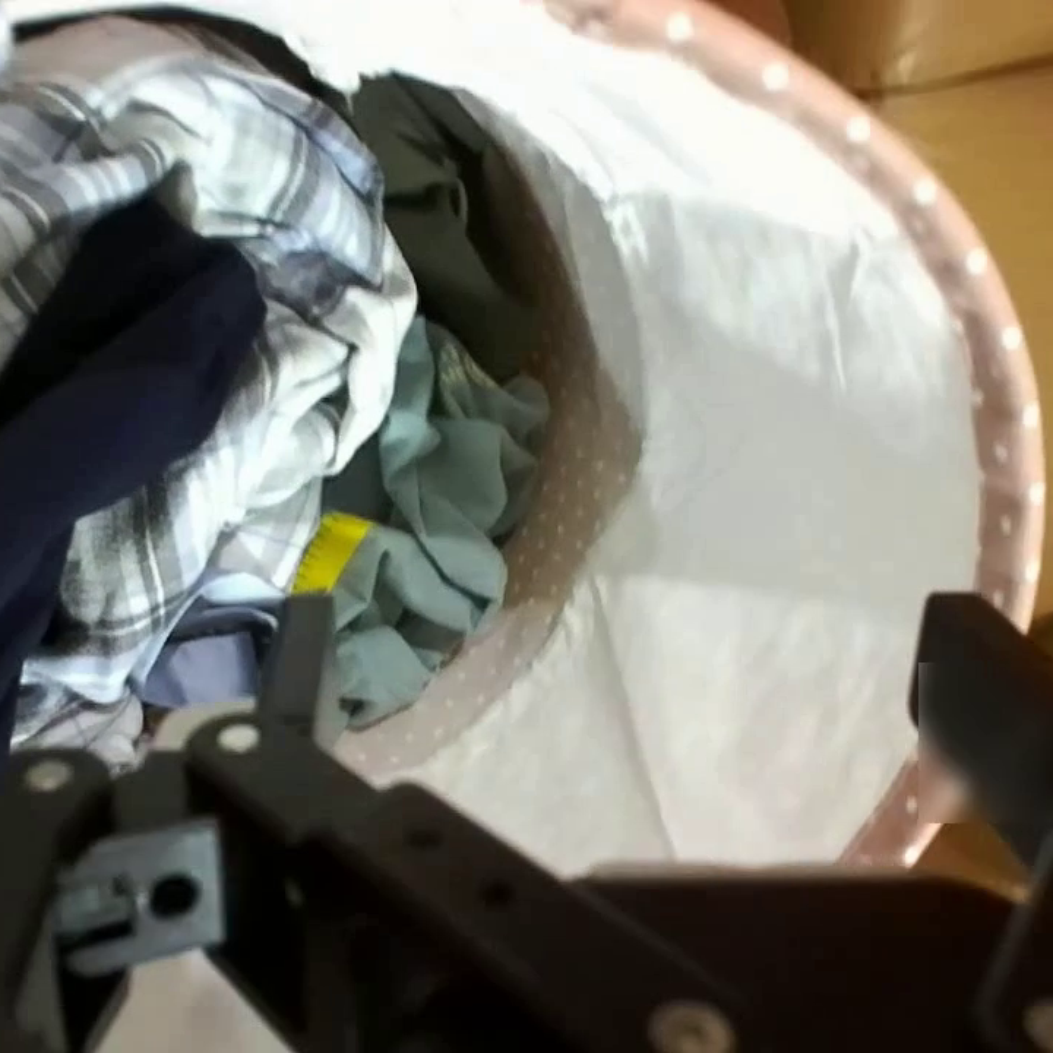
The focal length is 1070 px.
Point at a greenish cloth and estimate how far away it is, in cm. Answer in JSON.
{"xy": [421, 579], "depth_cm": 48.9}
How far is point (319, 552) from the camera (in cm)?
44.9
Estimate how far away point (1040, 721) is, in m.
0.13
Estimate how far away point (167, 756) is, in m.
0.12
